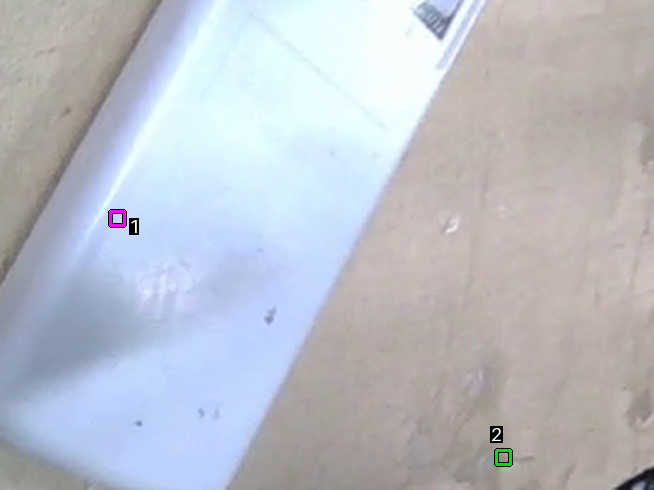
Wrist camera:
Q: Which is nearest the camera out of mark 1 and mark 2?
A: mark 1
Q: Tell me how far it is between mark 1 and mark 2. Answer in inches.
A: 5.5
